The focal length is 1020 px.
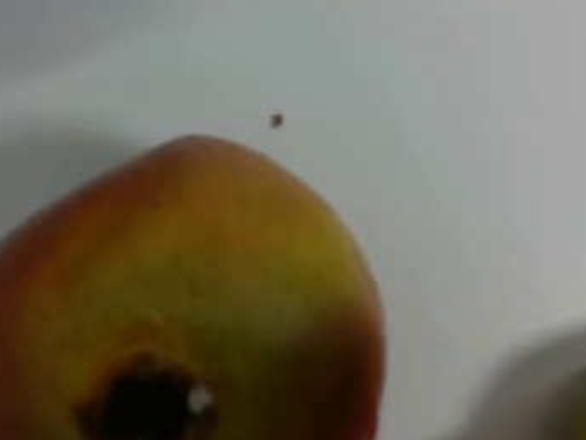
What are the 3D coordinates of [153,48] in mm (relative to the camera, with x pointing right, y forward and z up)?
(-28, 206, 35)

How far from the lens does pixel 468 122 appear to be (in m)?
0.214

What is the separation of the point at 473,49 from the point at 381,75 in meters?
0.020

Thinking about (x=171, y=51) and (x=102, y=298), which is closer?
(x=102, y=298)

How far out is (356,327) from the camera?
0.484 feet

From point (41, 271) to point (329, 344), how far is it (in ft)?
0.132

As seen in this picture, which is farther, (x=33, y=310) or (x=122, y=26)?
(x=122, y=26)

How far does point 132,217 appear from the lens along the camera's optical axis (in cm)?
13.7

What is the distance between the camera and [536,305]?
214mm

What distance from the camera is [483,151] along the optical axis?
8.44 inches

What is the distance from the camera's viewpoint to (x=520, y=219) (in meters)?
0.215

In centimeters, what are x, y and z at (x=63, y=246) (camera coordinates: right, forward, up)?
(-3.1, 13.7, -0.4)

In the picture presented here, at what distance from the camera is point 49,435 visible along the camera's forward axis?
135 mm

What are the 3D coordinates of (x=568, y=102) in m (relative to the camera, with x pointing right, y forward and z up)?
(0.057, 0.215, 0.024)

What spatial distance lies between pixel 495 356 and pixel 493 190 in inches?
1.35

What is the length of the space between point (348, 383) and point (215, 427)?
0.83 inches

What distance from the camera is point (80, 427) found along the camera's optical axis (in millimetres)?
133

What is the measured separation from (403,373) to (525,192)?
4.5cm

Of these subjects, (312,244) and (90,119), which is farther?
(90,119)

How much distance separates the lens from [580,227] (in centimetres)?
21.5

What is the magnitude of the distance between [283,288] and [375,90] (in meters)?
0.081
